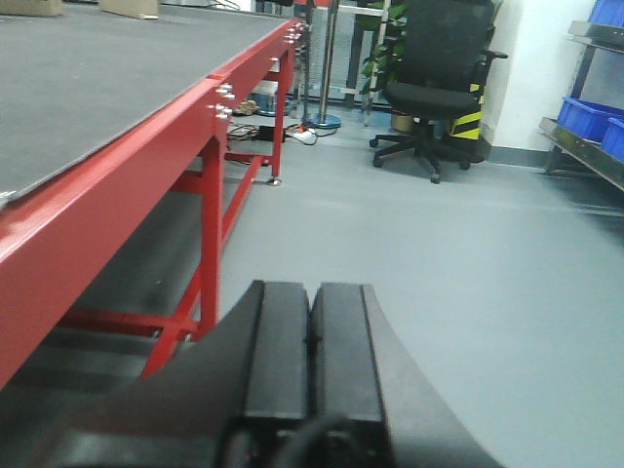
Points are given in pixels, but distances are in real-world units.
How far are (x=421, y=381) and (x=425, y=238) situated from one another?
2.11m

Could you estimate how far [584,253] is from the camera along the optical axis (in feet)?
6.97

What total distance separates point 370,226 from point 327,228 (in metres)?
0.21

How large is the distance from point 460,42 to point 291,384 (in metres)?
3.26

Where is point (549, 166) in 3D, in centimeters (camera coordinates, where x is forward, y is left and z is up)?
(313.6, -159.5, 28.8)

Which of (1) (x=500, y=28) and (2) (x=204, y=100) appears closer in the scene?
(2) (x=204, y=100)

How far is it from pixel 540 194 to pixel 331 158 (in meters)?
1.23

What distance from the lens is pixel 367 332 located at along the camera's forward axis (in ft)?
0.33

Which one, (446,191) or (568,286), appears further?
(446,191)

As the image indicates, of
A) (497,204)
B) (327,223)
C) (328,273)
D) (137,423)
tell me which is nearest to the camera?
(137,423)

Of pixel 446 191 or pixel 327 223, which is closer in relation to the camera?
pixel 327 223

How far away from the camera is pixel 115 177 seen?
0.48 metres

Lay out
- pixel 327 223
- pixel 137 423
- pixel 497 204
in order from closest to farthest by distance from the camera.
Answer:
pixel 137 423
pixel 327 223
pixel 497 204

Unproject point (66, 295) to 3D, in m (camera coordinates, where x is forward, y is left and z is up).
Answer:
(0.421, 0.206, -0.075)

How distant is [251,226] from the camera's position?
2.12 m

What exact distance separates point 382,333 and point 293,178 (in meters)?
2.60

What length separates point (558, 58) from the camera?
295.1 centimetres

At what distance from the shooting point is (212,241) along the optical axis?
113.7cm

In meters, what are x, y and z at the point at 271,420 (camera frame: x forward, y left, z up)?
(0.078, 0.005, -0.034)

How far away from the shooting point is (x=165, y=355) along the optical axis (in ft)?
3.91

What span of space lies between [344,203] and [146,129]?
6.135 feet

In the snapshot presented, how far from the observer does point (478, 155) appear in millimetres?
3250

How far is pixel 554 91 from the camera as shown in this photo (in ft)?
9.92
